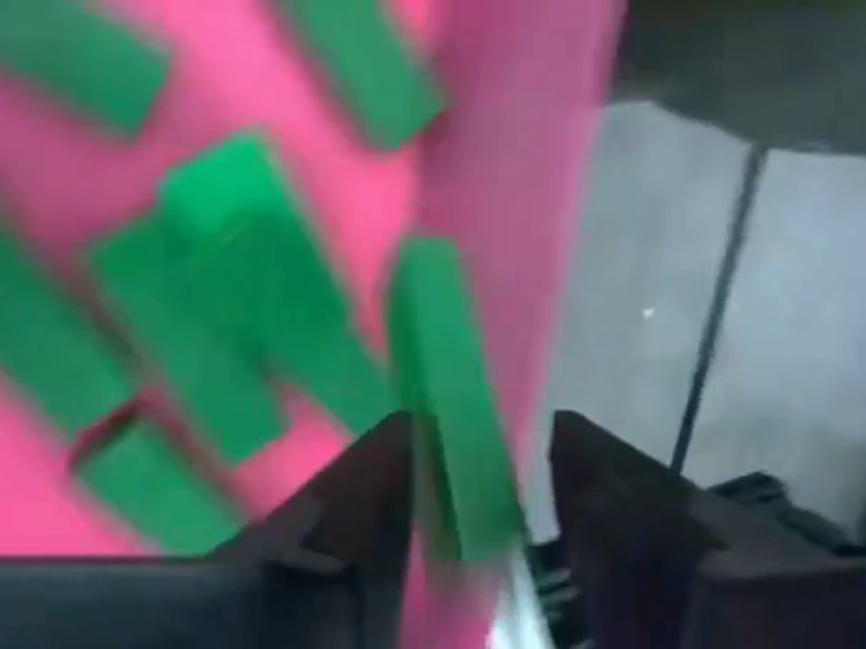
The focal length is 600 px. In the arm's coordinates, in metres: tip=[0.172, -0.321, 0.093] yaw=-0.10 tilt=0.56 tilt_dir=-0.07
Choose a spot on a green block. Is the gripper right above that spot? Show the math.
Green block: pixel (457, 434)
Spot straight below the gripper: (488, 441)
Offset right in the image ~ -0.007 m
Offset up in the image ~ 0.004 m
Image right, in the arm's axes = (cos(yaw), sin(yaw)) = (cos(-0.10), sin(-0.10)) = (0.995, -0.100)
Image up, in the arm's axes = (-sin(yaw), cos(yaw)) = (0.100, 0.995)
Move = offset right * image right + offset up * image up = -0.007 * (0.995, -0.100) + 0.004 * (0.100, 0.995) = (-0.007, 0.005) m
New position = tip + move = (0.172, -0.321) + (-0.007, 0.005) = (0.165, -0.316) m
Length of the move = sqrt((-0.007)**2 + 0.005**2) = 0.009 m
Lined up (within 0.02 m)? 0.009 < 0.02, so yes
